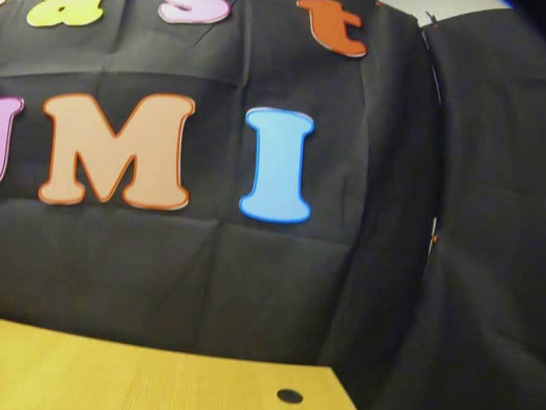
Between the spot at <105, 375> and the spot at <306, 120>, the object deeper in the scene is the spot at <306, 120>.
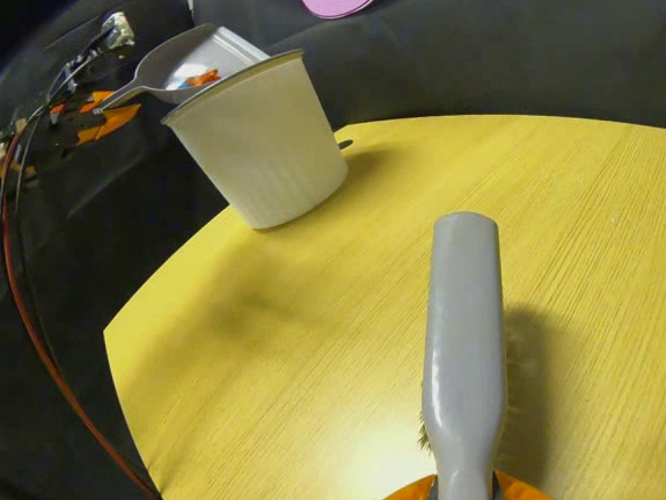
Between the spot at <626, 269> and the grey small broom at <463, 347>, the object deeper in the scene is the spot at <626, 269>.
